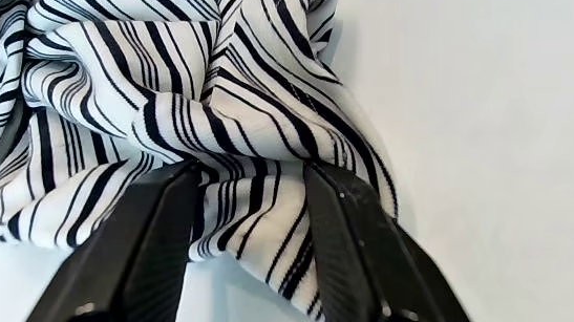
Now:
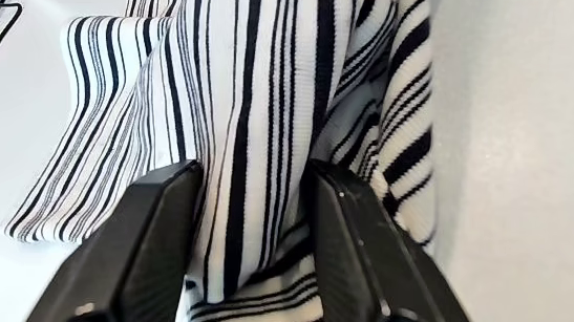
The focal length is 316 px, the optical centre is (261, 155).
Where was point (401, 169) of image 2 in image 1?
moved
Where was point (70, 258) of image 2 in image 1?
on the gripper
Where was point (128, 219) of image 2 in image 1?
on the gripper
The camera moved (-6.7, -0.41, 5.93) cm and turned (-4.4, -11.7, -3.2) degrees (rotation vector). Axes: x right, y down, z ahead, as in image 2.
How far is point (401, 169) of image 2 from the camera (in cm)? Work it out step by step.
Same point in image 1: it moved, so can't triangulate
Depth ≈ 9.2 cm
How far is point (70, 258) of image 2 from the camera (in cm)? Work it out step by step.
Same point in image 1: it moves with the camera, so can't triangulate
Depth ≈ 6.0 cm
